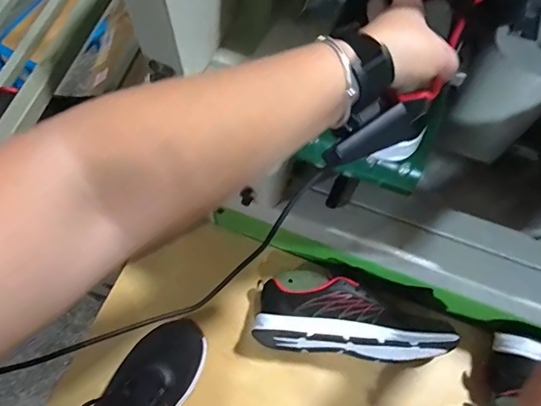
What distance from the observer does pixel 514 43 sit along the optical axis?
0.45 m

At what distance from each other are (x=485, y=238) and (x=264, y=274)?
305 mm

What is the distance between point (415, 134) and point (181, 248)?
15.57 inches

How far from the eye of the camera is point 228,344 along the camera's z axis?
583 mm

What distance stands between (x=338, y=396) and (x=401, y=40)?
0.46 m

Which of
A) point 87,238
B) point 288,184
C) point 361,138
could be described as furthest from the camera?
point 288,184

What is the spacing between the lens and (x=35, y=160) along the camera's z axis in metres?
0.20

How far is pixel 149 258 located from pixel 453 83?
48.6 centimetres

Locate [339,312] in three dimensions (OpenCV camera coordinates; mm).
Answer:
(89, 143, 533)

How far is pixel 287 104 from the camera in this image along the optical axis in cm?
26.7

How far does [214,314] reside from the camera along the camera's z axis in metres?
0.60

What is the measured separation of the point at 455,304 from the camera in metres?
0.57

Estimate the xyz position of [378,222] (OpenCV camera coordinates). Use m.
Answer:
(0.141, 0.027, 0.547)

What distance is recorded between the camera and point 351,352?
1.840 ft

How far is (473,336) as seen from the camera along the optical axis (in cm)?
59.7

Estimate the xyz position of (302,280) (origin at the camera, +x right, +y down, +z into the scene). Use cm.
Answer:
(4.5, 11.3, 58.9)

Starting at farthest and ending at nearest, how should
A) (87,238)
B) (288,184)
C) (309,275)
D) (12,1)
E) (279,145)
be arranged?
(309,275) → (288,184) → (12,1) → (279,145) → (87,238)

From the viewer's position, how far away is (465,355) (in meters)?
0.59

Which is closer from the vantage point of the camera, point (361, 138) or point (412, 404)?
point (361, 138)

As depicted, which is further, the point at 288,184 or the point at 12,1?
the point at 288,184

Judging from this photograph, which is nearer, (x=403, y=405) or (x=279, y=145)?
(x=279, y=145)

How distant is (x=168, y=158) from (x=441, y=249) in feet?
1.41

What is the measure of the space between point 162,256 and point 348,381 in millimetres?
332
